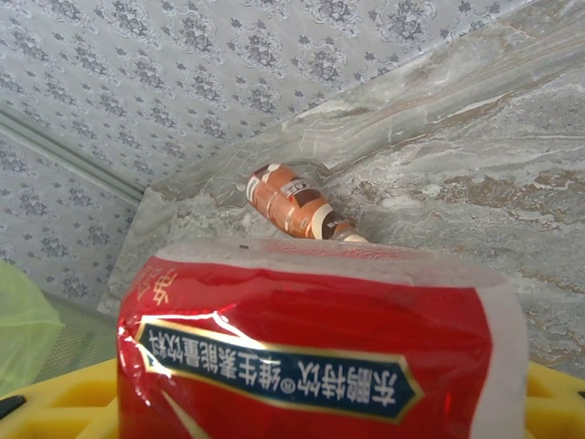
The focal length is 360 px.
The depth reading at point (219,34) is 18.1in.
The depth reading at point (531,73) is 12.4in.
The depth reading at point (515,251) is 10.0in.
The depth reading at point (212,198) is 22.5in.
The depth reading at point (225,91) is 21.3in.
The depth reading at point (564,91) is 11.3in.
